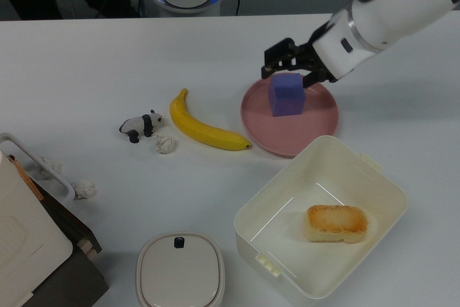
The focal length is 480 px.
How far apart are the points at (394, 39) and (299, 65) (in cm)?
16.7
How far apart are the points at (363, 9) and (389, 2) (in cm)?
4.4
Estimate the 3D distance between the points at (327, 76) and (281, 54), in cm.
13.1
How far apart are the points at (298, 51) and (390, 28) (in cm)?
16.3
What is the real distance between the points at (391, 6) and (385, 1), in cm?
0.9
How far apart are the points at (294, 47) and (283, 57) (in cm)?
2.3
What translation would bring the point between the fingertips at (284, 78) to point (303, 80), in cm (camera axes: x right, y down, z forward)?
3.7, -0.1, 2.0
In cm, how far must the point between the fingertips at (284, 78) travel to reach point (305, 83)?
4.4
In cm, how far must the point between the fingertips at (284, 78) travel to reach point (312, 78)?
5.0
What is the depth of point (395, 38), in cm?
66.1
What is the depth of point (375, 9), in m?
0.632
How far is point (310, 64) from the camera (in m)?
0.780
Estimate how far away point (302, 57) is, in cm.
77.1
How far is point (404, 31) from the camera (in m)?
0.633
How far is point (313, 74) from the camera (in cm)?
86.6
